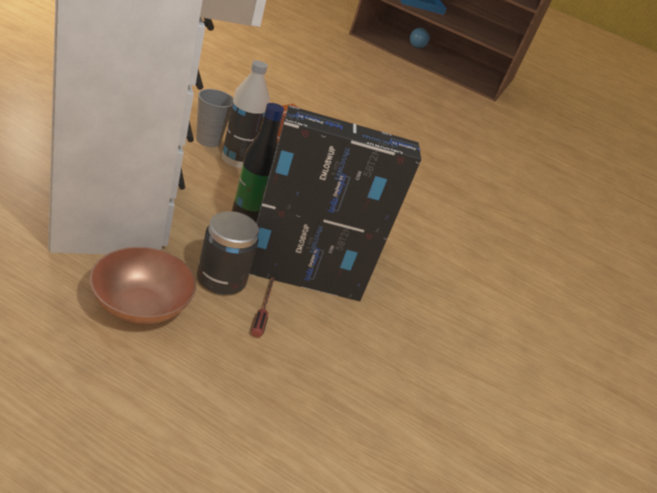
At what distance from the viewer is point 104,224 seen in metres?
0.962

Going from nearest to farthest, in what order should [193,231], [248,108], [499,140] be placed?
1. [193,231]
2. [248,108]
3. [499,140]

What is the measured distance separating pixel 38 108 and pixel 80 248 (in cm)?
44.3

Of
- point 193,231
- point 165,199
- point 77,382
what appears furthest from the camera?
point 193,231

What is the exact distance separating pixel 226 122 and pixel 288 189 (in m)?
0.423

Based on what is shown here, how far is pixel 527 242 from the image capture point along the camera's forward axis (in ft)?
4.598

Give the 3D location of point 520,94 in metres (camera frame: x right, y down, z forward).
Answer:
(0.656, -0.521, 2.178)

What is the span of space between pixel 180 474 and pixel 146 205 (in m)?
0.405

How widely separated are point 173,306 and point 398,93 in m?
1.160

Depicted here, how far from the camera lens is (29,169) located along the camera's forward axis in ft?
3.635

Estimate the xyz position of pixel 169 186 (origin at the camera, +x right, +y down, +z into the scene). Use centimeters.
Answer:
(-23.7, -8.9, 95.0)

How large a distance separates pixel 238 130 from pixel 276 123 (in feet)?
0.752

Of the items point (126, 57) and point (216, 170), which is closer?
point (126, 57)

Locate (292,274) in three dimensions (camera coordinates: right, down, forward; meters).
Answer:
(-0.059, 0.047, 1.053)

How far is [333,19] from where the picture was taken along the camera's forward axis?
2.233 meters

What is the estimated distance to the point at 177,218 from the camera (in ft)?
3.673

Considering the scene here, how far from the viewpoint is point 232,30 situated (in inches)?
73.98

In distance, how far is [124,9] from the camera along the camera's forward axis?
2.522ft

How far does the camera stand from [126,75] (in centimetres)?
82.2

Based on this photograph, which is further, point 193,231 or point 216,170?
point 216,170

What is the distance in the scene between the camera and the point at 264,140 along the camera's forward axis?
3.478 ft

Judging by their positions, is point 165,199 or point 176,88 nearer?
point 176,88

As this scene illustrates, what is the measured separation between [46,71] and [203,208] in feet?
1.777
